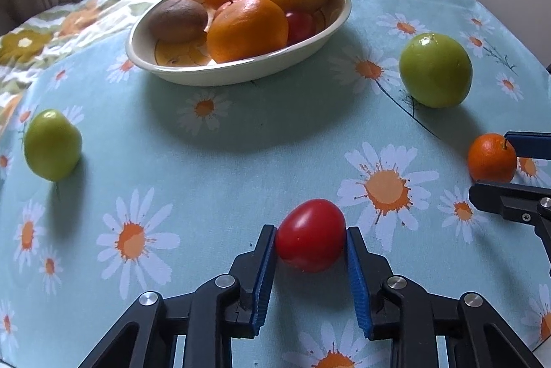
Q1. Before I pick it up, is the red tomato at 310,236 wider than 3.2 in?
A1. No

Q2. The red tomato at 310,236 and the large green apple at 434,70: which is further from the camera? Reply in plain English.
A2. Of the red tomato at 310,236 and the large green apple at 434,70, the more distant from the viewpoint is the large green apple.

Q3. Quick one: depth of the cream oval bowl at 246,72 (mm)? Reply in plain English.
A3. The estimated depth of the cream oval bowl at 246,72 from the camera is 148 mm.

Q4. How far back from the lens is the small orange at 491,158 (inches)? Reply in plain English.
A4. The small orange at 491,158 is at a depth of 4.9 in.

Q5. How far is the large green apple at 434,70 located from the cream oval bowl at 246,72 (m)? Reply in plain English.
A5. The distance separating the large green apple at 434,70 and the cream oval bowl at 246,72 is roughly 0.117 m.

